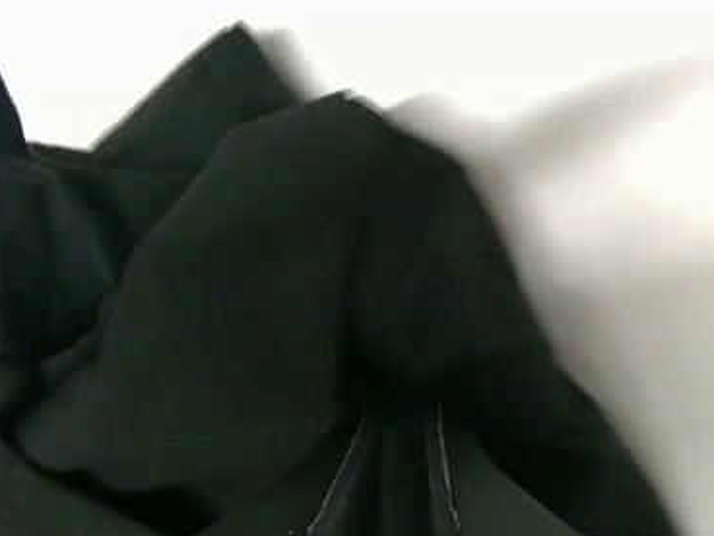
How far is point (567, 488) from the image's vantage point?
0.143 metres

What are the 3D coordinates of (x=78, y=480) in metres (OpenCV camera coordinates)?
(-0.064, 0.050, 0.182)

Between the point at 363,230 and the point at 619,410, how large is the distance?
0.062 meters

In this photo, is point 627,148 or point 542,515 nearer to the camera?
point 542,515

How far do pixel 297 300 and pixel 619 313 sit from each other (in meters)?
0.063

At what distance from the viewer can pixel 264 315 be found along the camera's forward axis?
15.9 cm

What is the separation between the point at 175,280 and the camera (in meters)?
0.168

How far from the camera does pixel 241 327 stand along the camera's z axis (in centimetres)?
16.1

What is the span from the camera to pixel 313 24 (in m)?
0.158

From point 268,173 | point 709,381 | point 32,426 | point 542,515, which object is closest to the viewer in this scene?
point 542,515

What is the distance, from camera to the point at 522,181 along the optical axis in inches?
5.60

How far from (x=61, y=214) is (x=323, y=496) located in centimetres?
12.8

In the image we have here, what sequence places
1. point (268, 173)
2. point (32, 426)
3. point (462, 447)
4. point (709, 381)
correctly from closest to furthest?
point (462, 447) < point (709, 381) < point (268, 173) < point (32, 426)

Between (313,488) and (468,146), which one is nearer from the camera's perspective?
(313,488)

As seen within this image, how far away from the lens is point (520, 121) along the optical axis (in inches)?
5.45

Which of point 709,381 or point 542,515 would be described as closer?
point 542,515

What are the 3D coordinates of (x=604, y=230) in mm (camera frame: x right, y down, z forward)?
(45, -7, 136)

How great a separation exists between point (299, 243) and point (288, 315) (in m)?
0.015

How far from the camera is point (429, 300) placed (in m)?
0.145

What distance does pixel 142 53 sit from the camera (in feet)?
0.619

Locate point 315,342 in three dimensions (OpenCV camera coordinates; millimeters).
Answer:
(-8, 15, 154)

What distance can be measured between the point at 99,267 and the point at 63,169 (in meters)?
0.028

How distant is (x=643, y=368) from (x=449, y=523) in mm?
72
